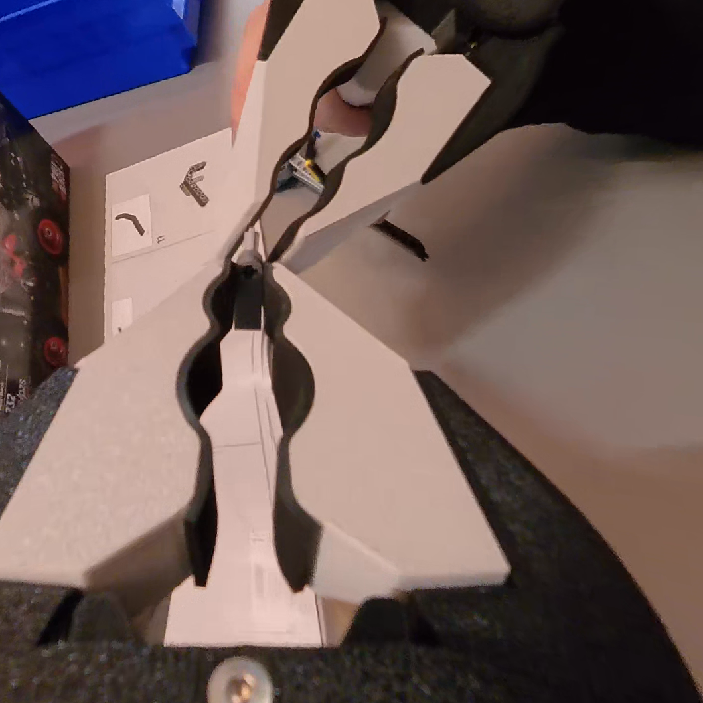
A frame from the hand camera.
The camera sees the spot at <596, 361> at a depth of 12 inches.
The distance separating the spot at <166, 619> and the spot at <632, 87> is roughly 14 inches.
Measured from the camera, the spot at <632, 87> sits behind the spot at <169, 378> by 8 inches.
The Euclidean distance from the spot at <303, 176> to the spot at <351, 273> measures 3 inches.
